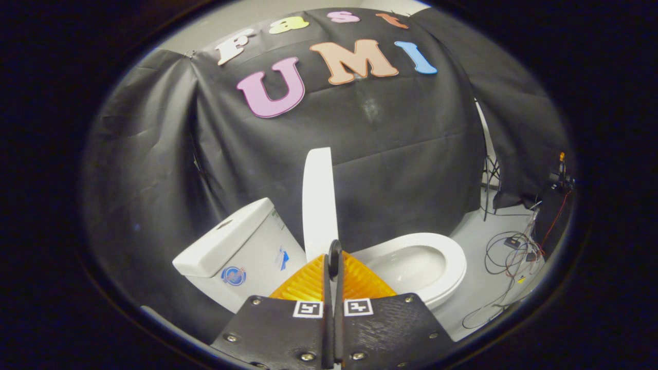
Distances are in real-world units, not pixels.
- the point at (x=356, y=100) distance from the point at (x=292, y=252): 717 millimetres.
- the point at (x=396, y=225) depth estimate: 786 millimetres.
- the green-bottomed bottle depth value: Not found.
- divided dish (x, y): Not in frame.
- the tank range from camera: 265 millimetres.
- seat pixel: (x=442, y=246)
